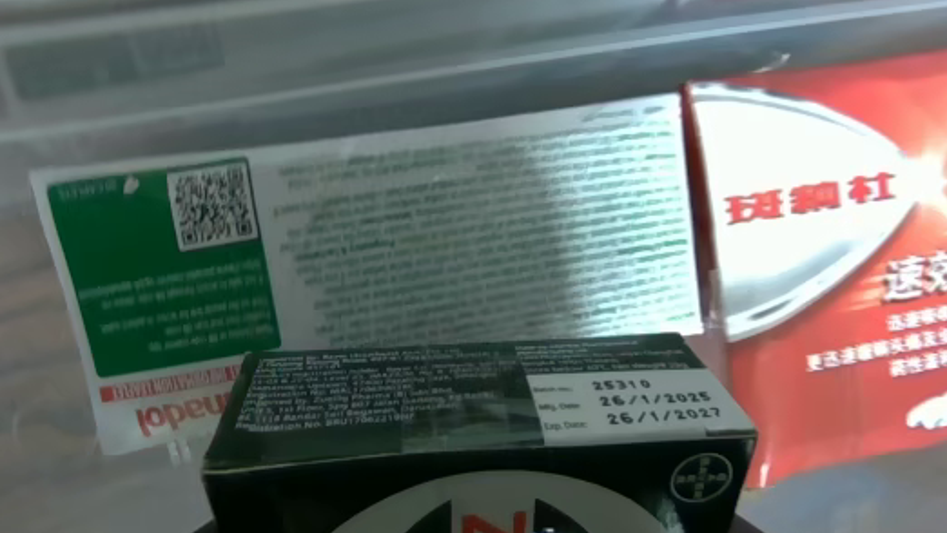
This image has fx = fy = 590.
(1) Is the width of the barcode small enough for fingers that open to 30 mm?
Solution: yes
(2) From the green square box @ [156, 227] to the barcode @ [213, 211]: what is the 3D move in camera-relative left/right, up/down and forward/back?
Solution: 9 mm right; 3 mm up; 1 mm forward
